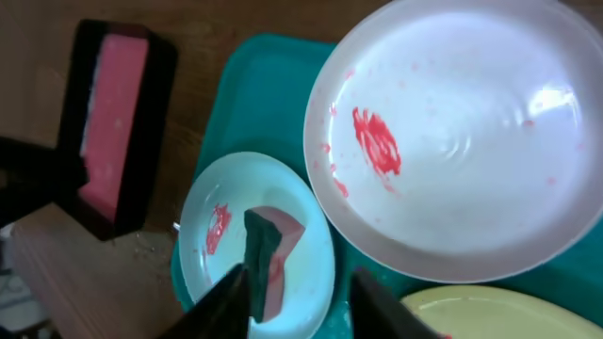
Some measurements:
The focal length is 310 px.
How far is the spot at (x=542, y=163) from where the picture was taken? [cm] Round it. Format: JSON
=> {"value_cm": 18}
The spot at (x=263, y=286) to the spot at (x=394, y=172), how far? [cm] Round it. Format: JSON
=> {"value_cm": 15}
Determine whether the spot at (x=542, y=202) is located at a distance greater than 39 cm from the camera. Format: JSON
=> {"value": false}
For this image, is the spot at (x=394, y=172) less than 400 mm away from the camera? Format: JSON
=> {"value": true}
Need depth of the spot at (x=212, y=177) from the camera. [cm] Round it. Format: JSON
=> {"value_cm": 33}
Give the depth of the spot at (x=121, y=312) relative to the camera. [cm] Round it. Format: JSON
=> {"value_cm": 43}
